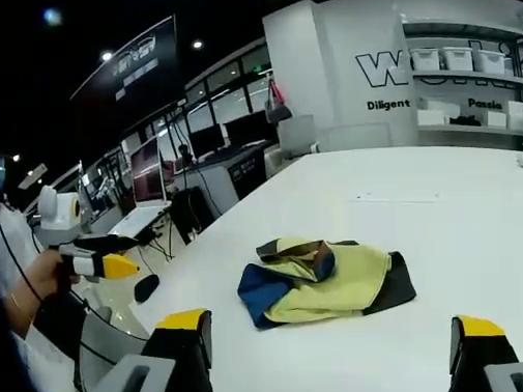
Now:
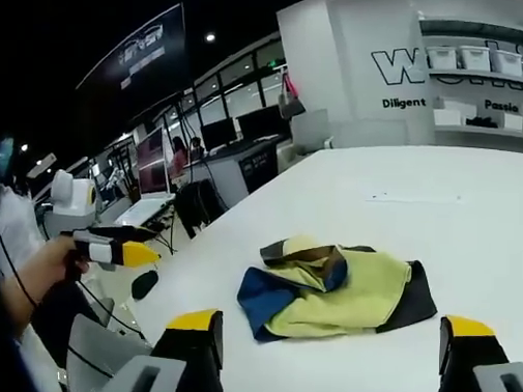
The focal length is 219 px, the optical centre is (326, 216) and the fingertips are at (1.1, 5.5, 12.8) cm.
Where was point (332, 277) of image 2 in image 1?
[322, 268]
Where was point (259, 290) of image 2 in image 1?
[257, 284]
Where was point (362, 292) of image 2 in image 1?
[349, 280]
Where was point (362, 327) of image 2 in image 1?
[351, 309]
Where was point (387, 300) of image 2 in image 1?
[371, 286]
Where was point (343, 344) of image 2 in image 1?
[334, 326]
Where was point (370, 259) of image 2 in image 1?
[354, 251]
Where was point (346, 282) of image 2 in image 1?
[334, 272]
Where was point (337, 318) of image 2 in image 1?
[327, 304]
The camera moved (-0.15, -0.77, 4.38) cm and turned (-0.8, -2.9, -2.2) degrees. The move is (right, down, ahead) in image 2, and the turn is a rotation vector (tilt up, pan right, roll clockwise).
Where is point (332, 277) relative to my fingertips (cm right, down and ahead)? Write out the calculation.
In image 1: (322, 268)
Lens distortion: too large to triangulate
Depth by eye ≈ 29.6 cm
Right of the camera ≈ 0.8 cm
Down from the camera ≈ 8.5 cm
From the fingertips = (right, down, depth) − fingertips = (0.8, 8.5, 29.6) − (1.1, 5.5, 12.8) = (-0.3, 3.0, 16.8) cm
Between the fingers? no
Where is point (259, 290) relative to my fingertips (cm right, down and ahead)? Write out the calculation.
In image 1: (257, 284)
Lens distortion: small
Corrected for the turn = (257, 284) rotated by (0.8, 2.9, 2.2) degrees = (267, 277)
Disparity in y = 277 − 290 = -13 px
Pixels from centre = 277 − 216 = 61 px
Depth = (focal length × move down − pixels from centre × move ahead) / disparity = (219 × (-0.77) − 61 × 4.38) / (-13) = (-168.63 − 267.18) / (-13) = -435.81 / (-13) = 33.5 cm
Right of the camera ≈ -11.1 cm
Down from the camera ≈ 12.3 cm
From the fingertips = (right, down, depth) − fingertips = (-11.1, 12.3, 33.5) − (1.1, 5.5, 12.8) = (-12.2, 6.8, 20.7) cm
Between the fingers? no
